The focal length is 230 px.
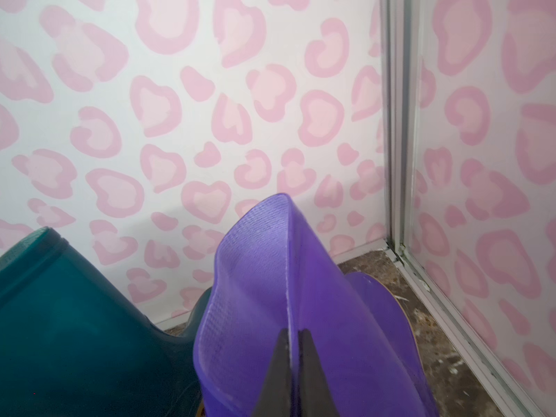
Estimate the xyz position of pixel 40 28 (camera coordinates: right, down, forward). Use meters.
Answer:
(-0.236, -0.168, 0.248)

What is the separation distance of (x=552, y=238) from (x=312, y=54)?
0.301 metres

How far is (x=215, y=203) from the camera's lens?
0.373m

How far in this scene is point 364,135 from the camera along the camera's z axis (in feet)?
1.145

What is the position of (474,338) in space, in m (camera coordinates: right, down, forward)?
(0.286, 0.176, 0.321)

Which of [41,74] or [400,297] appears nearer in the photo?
[41,74]

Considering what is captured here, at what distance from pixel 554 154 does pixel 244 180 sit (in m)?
0.330

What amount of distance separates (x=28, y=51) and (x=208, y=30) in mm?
182

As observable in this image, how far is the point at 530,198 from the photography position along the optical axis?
0.659 ft

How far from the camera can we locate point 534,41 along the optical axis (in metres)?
0.164

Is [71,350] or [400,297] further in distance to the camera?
[400,297]

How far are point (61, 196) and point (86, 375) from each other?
0.764ft

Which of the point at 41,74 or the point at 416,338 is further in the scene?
the point at 416,338

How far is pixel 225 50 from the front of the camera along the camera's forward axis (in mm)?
274

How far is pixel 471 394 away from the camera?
0.247 metres

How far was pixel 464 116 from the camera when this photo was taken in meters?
0.242

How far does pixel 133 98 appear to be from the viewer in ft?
0.945
